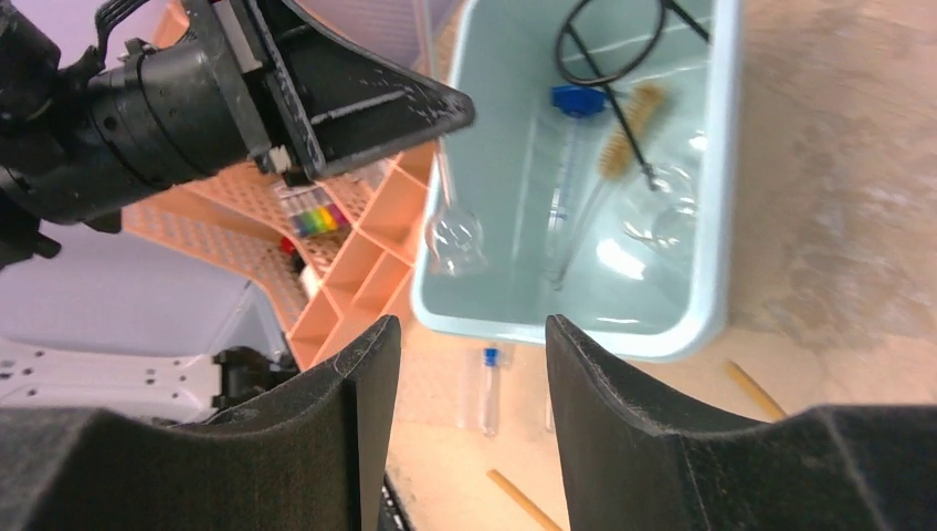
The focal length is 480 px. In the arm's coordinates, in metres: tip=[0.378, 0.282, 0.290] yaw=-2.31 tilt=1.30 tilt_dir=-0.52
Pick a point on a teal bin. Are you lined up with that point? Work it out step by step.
Teal bin: at (720, 165)
Spot straight below the gripper: (702, 388)
Error right in the image ~ 0.059 m
Error up in the image ~ 0.097 m
Image right, in the arm's axes = (cos(yaw), sin(yaw)) = (cos(-2.31), sin(-2.31)) = (-0.674, -0.739)
Image up, in the arm's axes = (-sin(yaw), cos(yaw)) = (0.739, -0.674)
Move = error right * image right + error up * image up = 0.059 * (-0.674, -0.739) + 0.097 * (0.739, -0.674) = (0.032, -0.109) m
New position = tip + move = (0.378, 0.282) + (0.032, -0.109) = (0.410, 0.173) m
Distance to move = sqrt(0.032**2 + (-0.109)**2) = 0.114 m
Lined up (within 0.02 m)? 0.114 >= 0.02, so no
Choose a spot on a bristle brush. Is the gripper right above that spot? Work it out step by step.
Bristle brush: at (614, 157)
Spot straight below the gripper: (702, 388)
Error right in the image ~ -0.043 m
Error up in the image ~ 0.208 m
Image right, in the arm's axes = (cos(yaw), sin(yaw)) = (cos(-2.31), sin(-2.31)) = (-0.674, -0.739)
Image up, in the arm's axes = (-sin(yaw), cos(yaw)) = (0.739, -0.674)
Move = error right * image right + error up * image up = -0.043 * (-0.674, -0.739) + 0.208 * (0.739, -0.674) = (0.183, -0.108) m
New position = tip + move = (0.378, 0.282) + (0.183, -0.108) = (0.561, 0.174) m
Distance to move = sqrt(0.183**2 + (-0.108)**2) = 0.212 m
Lined up (within 0.02 m)? 0.212 >= 0.02, so no
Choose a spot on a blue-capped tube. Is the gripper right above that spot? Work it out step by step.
Blue-capped tube: at (568, 101)
Spot straight below the gripper: (702, 388)
Error right in the image ~ -0.067 m
Error up in the image ~ 0.257 m
Image right, in the arm's axes = (cos(yaw), sin(yaw)) = (cos(-2.31), sin(-2.31)) = (-0.674, -0.739)
Image up, in the arm's axes = (-sin(yaw), cos(yaw)) = (0.739, -0.674)
Move = error right * image right + error up * image up = -0.067 * (-0.674, -0.739) + 0.257 * (0.739, -0.674) = (0.235, -0.124) m
New position = tip + move = (0.378, 0.282) + (0.235, -0.124) = (0.613, 0.158) m
Distance to move = sqrt(0.235**2 + (-0.124)**2) = 0.266 m
Lined up (within 0.02 m)? 0.266 >= 0.02, so no
